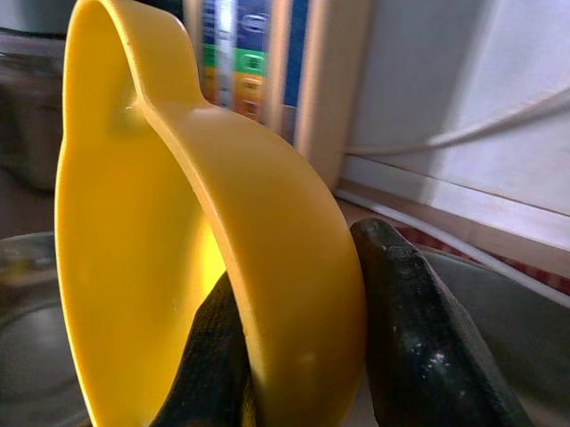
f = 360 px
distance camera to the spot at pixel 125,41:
7.6 cm
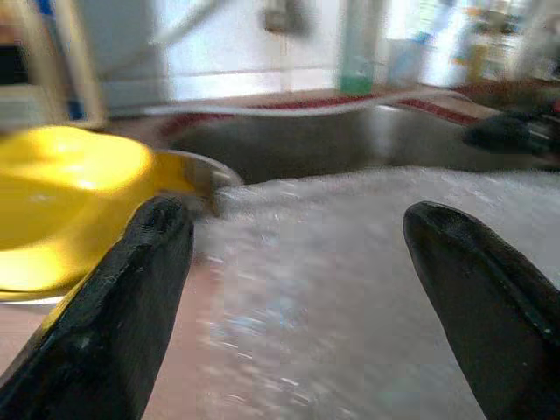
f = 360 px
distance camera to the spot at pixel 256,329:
13.5 cm
